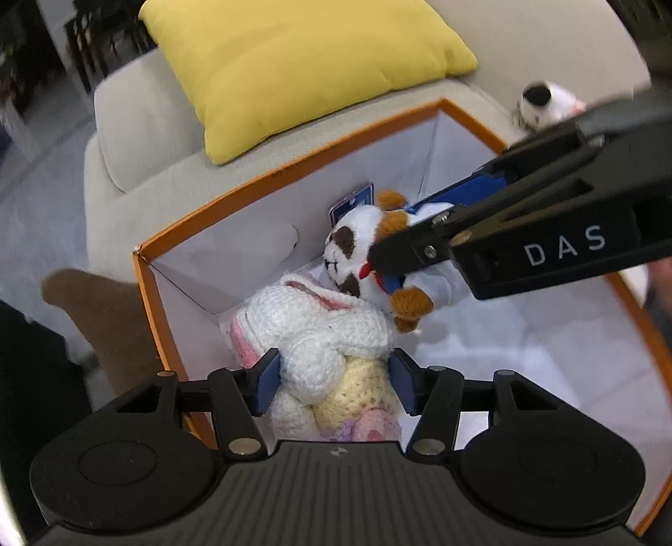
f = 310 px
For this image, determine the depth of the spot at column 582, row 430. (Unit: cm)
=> It's about 5 centimeters away.
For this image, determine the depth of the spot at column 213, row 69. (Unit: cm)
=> It's about 26 centimeters away.
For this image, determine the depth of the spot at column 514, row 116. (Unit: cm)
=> It's about 35 centimeters away.
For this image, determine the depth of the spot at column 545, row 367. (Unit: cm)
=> It's about 19 centimeters away.
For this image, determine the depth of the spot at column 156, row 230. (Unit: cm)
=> It's about 28 centimeters away.
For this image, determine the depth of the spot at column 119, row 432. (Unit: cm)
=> It's about 5 centimeters away.
